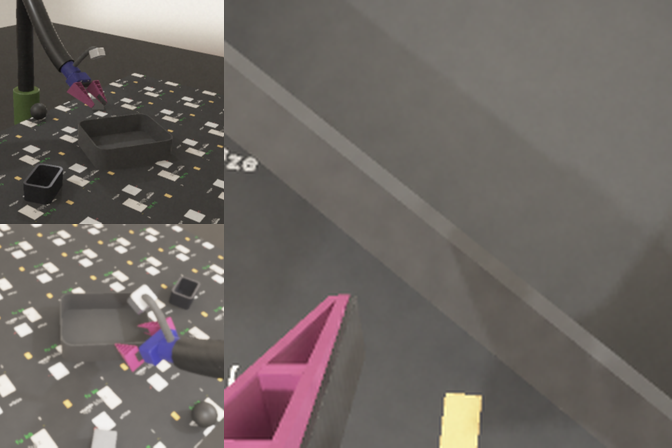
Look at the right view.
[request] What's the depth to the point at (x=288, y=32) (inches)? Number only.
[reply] 9.4
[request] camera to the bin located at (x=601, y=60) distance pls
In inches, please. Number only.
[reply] 9.7
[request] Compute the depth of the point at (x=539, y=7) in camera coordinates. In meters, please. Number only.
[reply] 0.252
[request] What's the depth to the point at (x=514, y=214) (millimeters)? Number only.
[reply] 226
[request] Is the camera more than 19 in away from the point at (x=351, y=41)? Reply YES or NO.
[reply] NO
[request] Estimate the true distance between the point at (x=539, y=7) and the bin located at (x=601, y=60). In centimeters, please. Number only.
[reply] 2.8
